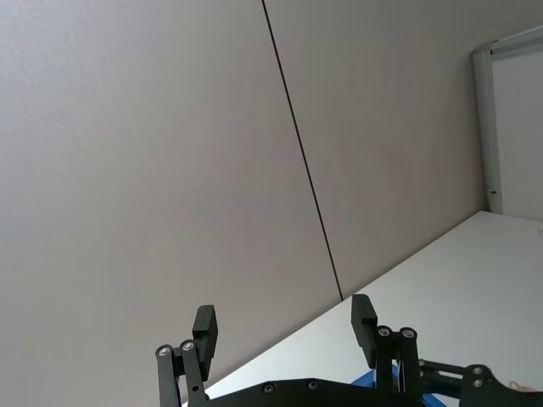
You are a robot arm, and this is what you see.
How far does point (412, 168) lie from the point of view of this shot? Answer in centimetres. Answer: 66 centimeters
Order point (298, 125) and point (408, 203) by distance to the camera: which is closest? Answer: point (298, 125)
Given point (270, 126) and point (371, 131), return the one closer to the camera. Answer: point (270, 126)
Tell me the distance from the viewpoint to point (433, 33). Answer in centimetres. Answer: 62 centimeters
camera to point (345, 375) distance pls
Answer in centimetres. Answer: 46 centimeters
